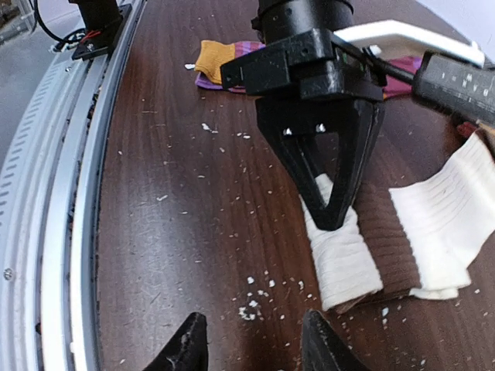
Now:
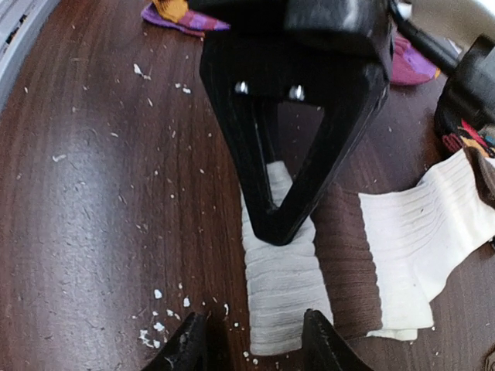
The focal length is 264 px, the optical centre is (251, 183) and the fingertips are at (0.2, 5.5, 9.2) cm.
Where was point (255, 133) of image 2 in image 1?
[303, 159]
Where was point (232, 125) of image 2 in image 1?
[287, 157]
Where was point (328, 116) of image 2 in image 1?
[341, 137]
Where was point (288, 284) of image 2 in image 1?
[343, 253]
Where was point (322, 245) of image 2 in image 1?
[365, 228]
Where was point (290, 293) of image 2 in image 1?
[346, 260]
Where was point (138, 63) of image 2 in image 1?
[205, 122]
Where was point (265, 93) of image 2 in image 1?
[302, 132]
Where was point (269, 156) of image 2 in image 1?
[316, 172]
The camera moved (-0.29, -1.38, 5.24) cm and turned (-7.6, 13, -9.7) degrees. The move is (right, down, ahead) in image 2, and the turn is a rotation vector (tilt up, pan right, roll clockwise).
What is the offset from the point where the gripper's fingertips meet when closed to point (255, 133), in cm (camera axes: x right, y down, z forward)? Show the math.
Match in image 1: (303, 159)
Lens distortion: small
With the camera's turn undone = (303, 159) rotated by (7.6, -13, 9.7) degrees = (249, 128)
Disparity in x = 249 - 255 = -6 px, too small to triangulate
Depth ≈ 9.7 cm
Right of the camera = (x - centre x) × depth / focal length = (255 - 251) × 9.7 / 264 = 0.1 cm
Down from the camera = (y - centre y) × depth / focal length = (133 - 183) × 9.7 / 264 = -1.8 cm
Offset = (right, down, depth) - fingertips = (0.1, -1.8, 9.7) - (0.2, 5.5, 9.2) = (-0.1, -7.3, 0.5) cm
Is that point where the fingertips would close? no
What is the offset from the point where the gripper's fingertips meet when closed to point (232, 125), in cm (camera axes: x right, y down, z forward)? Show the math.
Match in image 1: (287, 157)
Lens distortion: small
With the camera's turn undone = (287, 157) rotated by (7.6, -13, 9.7) degrees = (234, 123)
Disparity in x = 234 - 232 = 2 px, too small to triangulate
Depth ≈ 9.5 cm
Right of the camera = (x - centre x) × depth / focal length = (232 - 251) × 9.5 / 264 = -0.7 cm
Down from the camera = (y - centre y) × depth / focal length = (125 - 183) × 9.5 / 264 = -2.1 cm
Offset = (right, down, depth) - fingertips = (-0.7, -2.1, 9.5) - (0.2, 5.5, 9.2) = (-0.9, -7.6, 0.3) cm
Is that point where the fingertips would close? no
